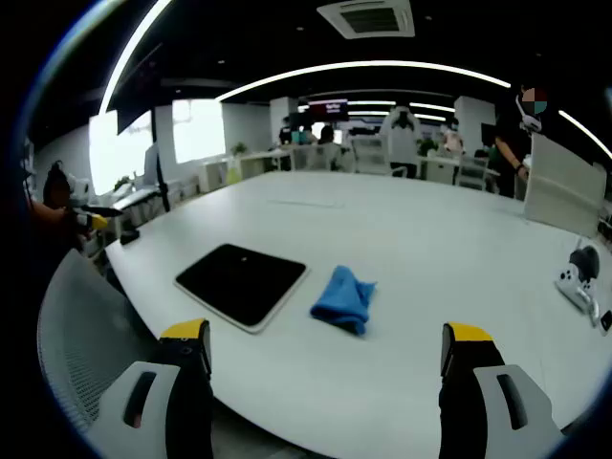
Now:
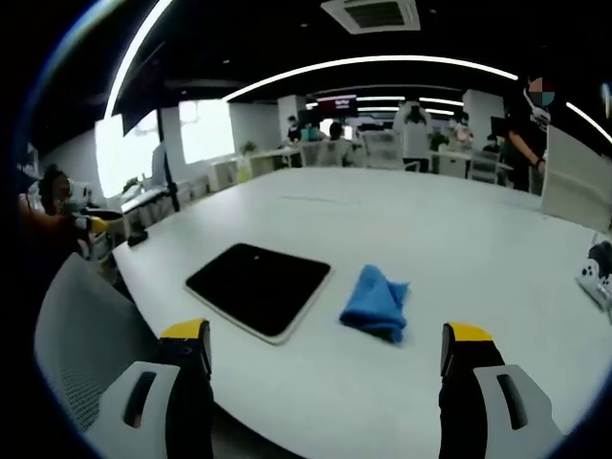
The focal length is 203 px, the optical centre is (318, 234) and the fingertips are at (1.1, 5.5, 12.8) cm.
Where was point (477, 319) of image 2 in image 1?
[461, 317]
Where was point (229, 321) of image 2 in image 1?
[213, 313]
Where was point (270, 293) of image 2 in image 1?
[251, 289]
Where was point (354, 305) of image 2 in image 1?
[324, 301]
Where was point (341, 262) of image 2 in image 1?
[318, 263]
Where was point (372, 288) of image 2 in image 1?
[341, 286]
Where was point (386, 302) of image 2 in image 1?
[353, 299]
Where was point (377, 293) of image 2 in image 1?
[346, 290]
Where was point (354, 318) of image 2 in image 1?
[323, 312]
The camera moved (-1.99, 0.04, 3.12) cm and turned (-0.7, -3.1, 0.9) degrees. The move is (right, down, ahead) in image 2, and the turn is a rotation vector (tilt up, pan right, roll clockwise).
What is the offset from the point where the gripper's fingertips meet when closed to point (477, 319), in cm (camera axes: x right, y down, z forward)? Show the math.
In image 1: (461, 317)
Lens distortion: too large to triangulate
Estimated depth ≈ 18.7 cm
Right of the camera ≈ 21.0 cm
Down from the camera ≈ 11.3 cm
Offset = (right, down, depth) - fingertips = (21.0, 11.3, 18.7) - (1.1, 5.5, 12.8) = (19.9, 5.8, 5.9) cm
Is that point where the fingertips would close? no
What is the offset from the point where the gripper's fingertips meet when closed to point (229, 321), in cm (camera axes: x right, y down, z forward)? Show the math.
In image 1: (213, 313)
Lens distortion: too large to triangulate
Estimated depth ≈ 23.7 cm
Right of the camera ≈ -12.1 cm
Down from the camera ≈ 11.9 cm
Offset = (right, down, depth) - fingertips = (-12.1, 11.9, 23.7) - (1.1, 5.5, 12.8) = (-13.2, 6.4, 10.9) cm
Is that point where the fingertips would close? no
